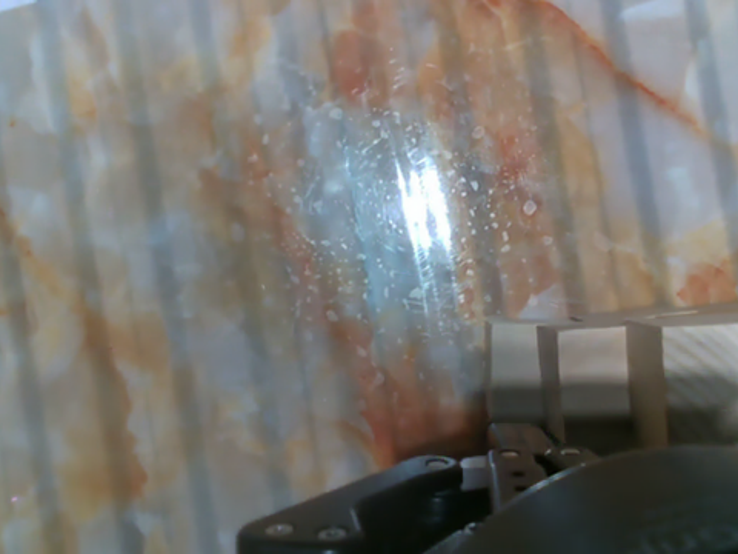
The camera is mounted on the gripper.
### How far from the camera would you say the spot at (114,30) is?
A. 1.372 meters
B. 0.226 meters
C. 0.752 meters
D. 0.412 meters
D

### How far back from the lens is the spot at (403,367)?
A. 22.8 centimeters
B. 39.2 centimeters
B

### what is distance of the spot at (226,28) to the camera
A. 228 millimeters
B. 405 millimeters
B

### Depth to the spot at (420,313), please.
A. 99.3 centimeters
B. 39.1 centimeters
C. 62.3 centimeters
B

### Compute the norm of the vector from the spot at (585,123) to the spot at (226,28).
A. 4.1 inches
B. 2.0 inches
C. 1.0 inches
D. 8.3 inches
D

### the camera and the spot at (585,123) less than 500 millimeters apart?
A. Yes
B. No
A

